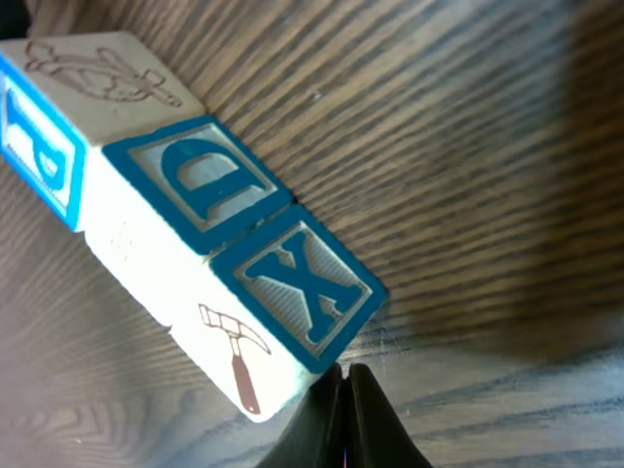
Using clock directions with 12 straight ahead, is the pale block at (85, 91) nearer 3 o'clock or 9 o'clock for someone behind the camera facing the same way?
9 o'clock
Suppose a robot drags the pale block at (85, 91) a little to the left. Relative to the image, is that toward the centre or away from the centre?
away from the centre
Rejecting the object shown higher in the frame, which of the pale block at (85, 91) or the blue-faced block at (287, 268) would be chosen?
the blue-faced block
